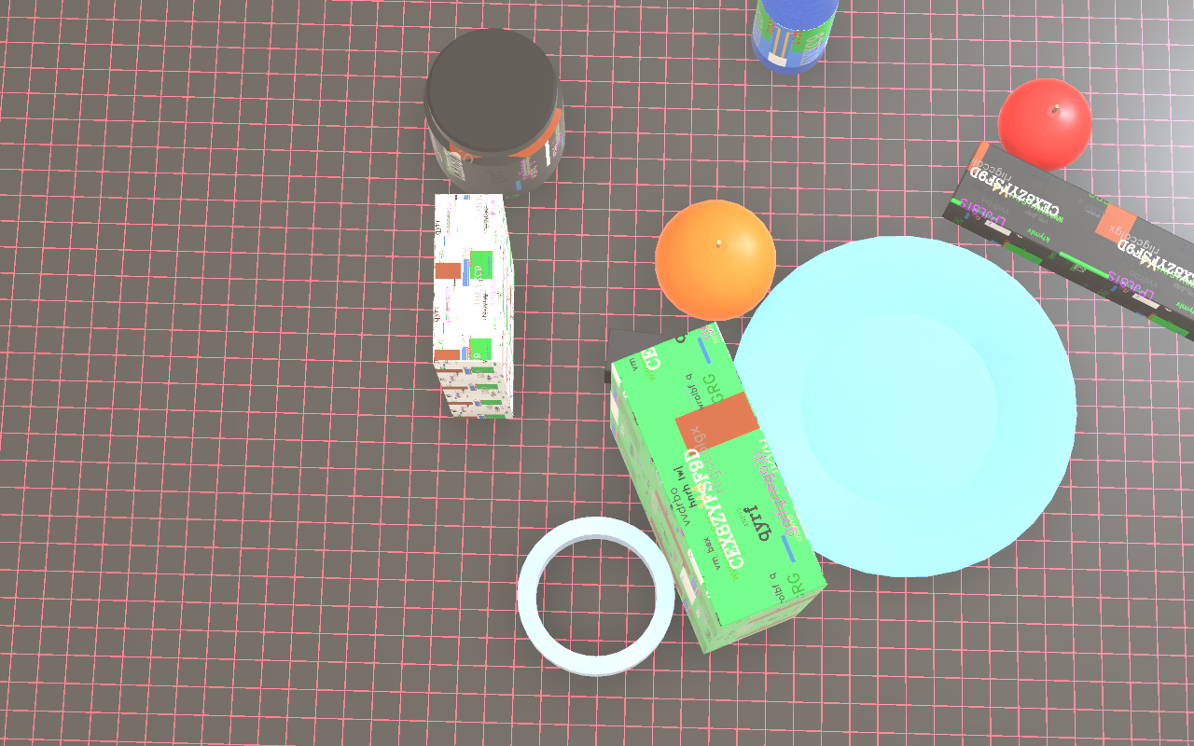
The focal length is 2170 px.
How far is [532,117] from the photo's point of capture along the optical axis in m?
1.331

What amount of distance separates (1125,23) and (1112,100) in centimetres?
5.5

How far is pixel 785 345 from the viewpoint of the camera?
1.395 m

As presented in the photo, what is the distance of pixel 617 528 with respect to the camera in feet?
4.458

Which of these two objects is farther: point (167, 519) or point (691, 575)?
point (167, 519)

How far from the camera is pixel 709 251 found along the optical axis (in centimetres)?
134.6

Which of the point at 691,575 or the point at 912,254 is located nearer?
the point at 691,575

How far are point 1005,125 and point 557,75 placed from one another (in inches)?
11.45

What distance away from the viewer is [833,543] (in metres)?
1.363

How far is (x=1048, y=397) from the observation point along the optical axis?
1.383 meters

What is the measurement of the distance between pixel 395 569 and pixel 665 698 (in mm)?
190

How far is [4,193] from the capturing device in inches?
56.20

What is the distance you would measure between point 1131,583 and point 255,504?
1.836 feet

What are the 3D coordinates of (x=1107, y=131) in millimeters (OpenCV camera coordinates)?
(338, -160, 1435)

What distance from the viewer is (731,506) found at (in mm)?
1180

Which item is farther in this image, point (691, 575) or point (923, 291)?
point (923, 291)

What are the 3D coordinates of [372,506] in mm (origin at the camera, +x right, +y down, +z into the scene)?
(-143, 85, 1386)
